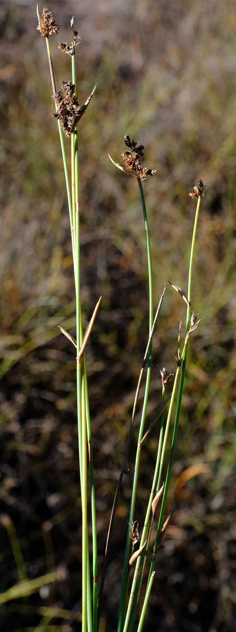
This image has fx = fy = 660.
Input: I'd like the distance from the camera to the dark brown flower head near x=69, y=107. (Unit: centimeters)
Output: Maybe 25.3 cm.
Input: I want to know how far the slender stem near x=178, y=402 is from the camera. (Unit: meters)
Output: The depth is 0.267 m.
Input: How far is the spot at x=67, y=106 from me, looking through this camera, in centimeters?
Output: Roughly 25.3 cm.
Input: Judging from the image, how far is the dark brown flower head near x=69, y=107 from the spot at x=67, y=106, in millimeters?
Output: Around 1 mm.
